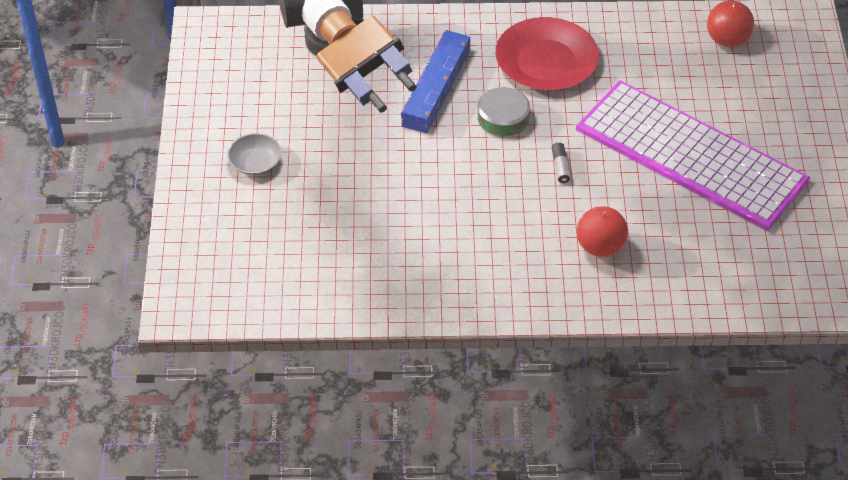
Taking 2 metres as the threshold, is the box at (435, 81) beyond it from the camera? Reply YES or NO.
YES

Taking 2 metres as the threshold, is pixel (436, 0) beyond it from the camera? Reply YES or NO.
YES

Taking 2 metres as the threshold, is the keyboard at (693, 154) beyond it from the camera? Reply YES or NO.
YES

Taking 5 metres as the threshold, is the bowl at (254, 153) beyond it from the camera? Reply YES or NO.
NO

